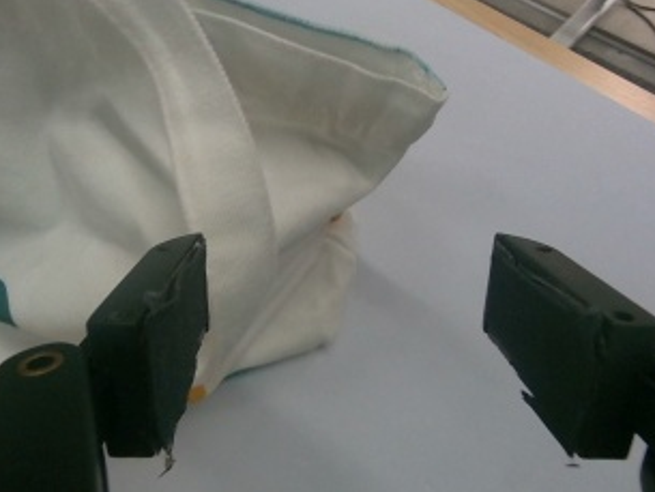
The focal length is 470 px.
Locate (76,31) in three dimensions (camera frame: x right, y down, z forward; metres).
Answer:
(-0.085, -0.073, 0.153)

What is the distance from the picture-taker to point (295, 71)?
0.162 meters

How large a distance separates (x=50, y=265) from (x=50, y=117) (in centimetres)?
5.9

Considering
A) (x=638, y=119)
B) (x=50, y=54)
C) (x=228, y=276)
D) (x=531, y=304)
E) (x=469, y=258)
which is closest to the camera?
(x=531, y=304)

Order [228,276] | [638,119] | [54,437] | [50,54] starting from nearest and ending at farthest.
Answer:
1. [54,437]
2. [228,276]
3. [50,54]
4. [638,119]

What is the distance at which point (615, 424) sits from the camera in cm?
7.3

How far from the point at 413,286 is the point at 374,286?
20mm

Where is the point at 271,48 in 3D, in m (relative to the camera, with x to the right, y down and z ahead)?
(-0.019, -0.067, 0.156)

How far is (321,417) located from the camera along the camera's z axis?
0.682ft

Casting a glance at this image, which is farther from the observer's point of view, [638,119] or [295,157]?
[638,119]

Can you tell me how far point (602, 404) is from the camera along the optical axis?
0.072 meters

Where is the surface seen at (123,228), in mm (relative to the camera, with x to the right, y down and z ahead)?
(-76, -6, 171)

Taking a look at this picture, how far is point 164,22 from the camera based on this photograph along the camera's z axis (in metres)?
0.135

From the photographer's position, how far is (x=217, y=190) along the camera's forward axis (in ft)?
0.446

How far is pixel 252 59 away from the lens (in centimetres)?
16.1

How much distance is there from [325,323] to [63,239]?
119mm

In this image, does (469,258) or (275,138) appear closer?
(275,138)

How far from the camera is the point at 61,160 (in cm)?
17.6

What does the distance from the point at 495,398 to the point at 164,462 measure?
150 mm

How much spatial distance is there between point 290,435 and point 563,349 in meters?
0.151

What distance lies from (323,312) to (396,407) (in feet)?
0.177

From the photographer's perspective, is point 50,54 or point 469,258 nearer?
point 50,54

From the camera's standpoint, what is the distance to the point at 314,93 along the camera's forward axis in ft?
0.549
